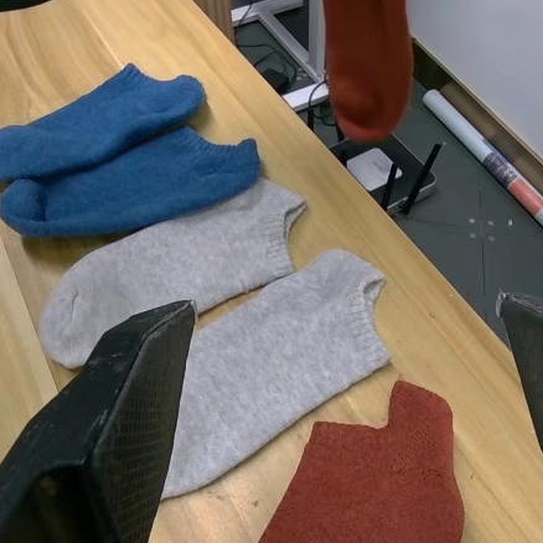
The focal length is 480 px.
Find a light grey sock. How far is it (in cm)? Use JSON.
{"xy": [212, 256], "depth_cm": 32.2}
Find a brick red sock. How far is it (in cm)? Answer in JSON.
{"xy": [372, 495], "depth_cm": 23.7}
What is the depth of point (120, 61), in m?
0.455
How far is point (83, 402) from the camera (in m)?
0.065
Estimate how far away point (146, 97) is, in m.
0.411
